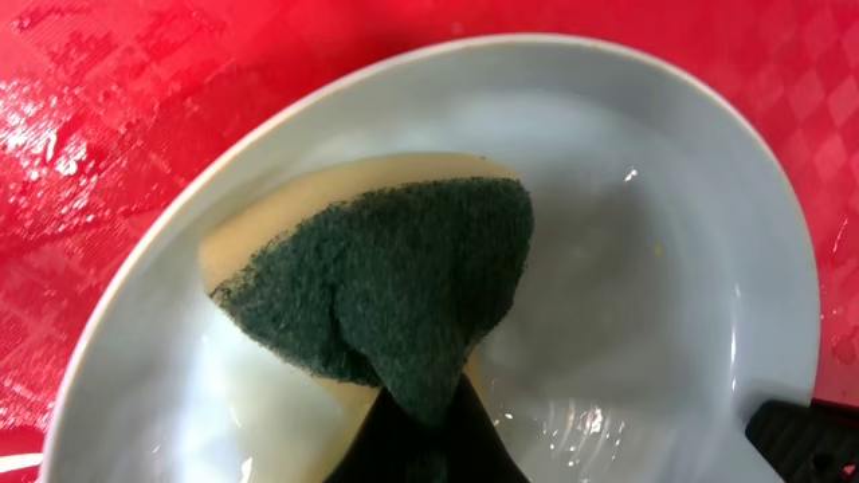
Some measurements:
Q1. The camera defines the axes x right, y up, z forward. What's the position of the green sponge relative to it in cm?
A1. (-1.0, -0.9, 7.3)

